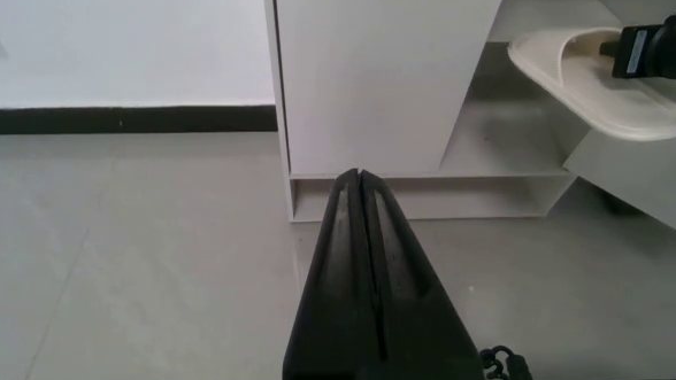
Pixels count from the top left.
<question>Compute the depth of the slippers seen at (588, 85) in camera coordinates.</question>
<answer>35.9 centimeters</answer>
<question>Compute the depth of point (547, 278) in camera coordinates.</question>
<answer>63.0 centimeters</answer>
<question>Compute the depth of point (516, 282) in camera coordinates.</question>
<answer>62.3 centimeters</answer>
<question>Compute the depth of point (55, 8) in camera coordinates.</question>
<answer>58.7 centimeters</answer>
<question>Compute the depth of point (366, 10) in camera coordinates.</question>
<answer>37.8 centimeters</answer>
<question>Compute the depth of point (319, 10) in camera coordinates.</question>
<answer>37.4 centimeters</answer>
